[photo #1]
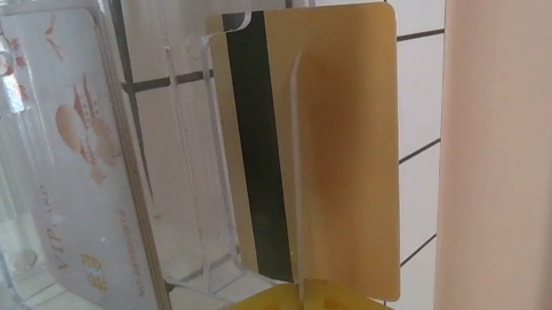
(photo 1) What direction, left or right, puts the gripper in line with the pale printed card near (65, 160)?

left

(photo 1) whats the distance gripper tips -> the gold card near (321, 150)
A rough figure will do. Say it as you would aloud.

five centimetres

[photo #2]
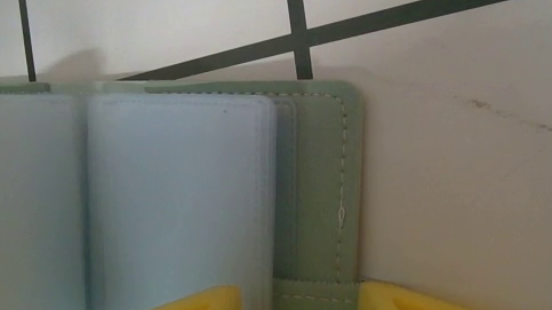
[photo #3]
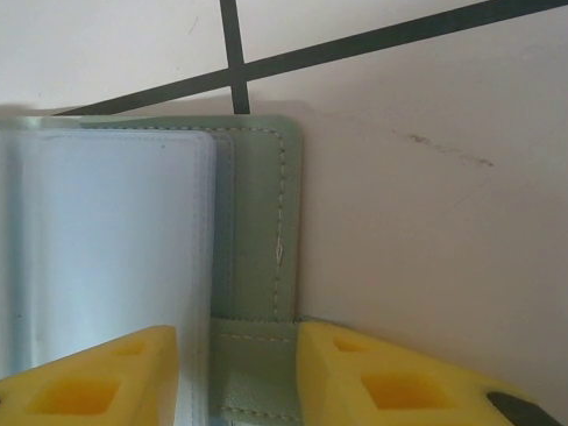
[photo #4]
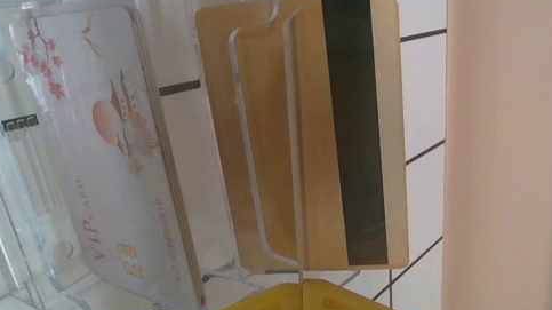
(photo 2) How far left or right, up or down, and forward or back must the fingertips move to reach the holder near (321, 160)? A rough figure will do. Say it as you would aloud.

right zero centimetres, then up three centimetres, then forward one centimetre

